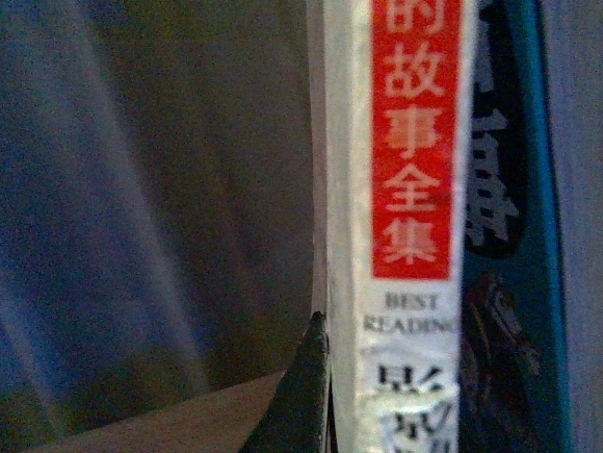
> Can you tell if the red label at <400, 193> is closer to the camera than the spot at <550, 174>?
Yes.
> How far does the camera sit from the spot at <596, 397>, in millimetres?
110
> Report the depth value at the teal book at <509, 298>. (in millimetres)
116
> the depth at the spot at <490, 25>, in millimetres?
91
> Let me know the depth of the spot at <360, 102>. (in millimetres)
54
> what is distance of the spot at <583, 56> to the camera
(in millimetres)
87
